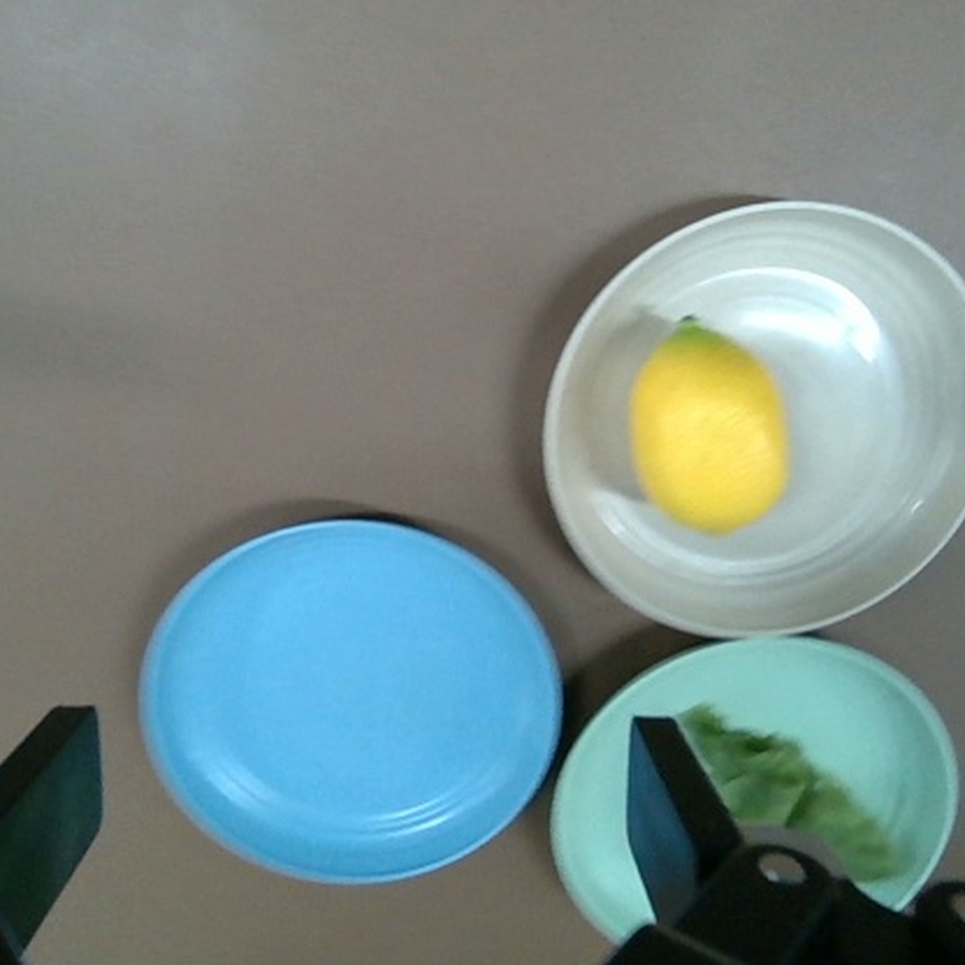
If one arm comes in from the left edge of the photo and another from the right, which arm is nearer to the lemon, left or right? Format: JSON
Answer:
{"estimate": "right"}
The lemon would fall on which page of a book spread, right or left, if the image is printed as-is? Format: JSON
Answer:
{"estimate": "right"}
